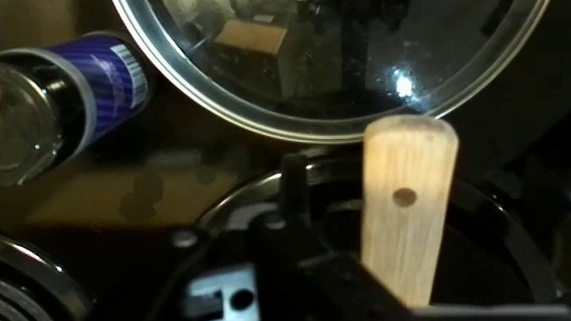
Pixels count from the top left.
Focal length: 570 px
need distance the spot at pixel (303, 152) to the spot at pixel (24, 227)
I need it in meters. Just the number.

0.168

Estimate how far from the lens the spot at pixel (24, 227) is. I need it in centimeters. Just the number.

33.6

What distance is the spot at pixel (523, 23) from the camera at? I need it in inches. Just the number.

9.9

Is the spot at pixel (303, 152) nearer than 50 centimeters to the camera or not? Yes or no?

Yes

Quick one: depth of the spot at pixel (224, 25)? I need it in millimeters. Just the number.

290

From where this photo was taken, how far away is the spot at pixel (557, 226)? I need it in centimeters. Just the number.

14.6

